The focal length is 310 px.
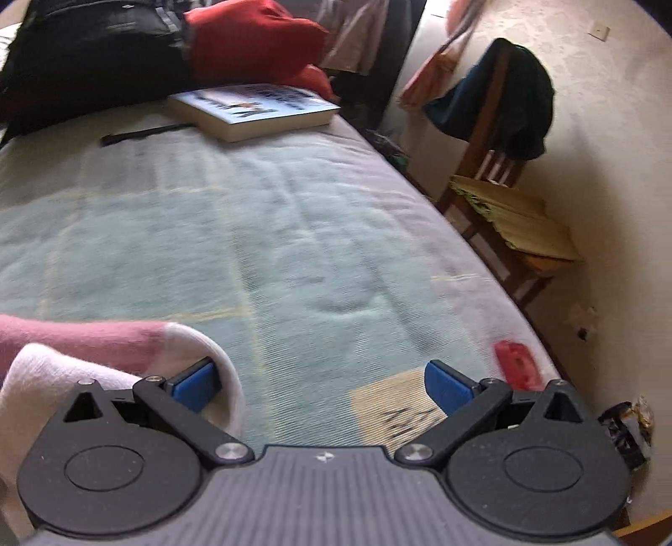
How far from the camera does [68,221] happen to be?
202 millimetres

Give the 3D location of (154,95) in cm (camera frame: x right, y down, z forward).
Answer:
(-29.0, -32.5, 39.3)

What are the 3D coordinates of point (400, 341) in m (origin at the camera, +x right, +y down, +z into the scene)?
(0.057, 0.040, 0.234)

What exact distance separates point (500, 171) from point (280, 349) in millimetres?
1108

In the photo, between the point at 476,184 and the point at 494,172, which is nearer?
the point at 476,184

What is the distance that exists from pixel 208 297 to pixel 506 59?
3.174 ft

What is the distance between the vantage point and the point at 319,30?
526 mm

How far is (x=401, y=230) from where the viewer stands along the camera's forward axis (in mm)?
346

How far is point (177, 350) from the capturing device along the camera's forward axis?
5.11 inches

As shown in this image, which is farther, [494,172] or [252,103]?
[494,172]

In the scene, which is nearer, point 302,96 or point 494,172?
point 302,96

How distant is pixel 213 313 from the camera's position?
0.655 feet

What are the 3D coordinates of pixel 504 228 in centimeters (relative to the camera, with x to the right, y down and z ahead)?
(47.5, -16.2, 72.6)

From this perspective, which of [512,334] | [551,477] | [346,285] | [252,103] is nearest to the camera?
[551,477]

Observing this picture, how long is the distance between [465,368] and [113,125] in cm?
53.2

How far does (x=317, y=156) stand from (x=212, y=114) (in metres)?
0.165

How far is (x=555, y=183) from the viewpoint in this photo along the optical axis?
91.9cm

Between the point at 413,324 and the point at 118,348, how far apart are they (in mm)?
214

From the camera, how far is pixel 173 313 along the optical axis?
18.9cm

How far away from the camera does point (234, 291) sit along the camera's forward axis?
21.8cm

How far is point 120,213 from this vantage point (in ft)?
0.753

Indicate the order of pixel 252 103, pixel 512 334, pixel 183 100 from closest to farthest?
pixel 512 334, pixel 183 100, pixel 252 103

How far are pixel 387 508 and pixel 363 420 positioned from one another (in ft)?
0.485
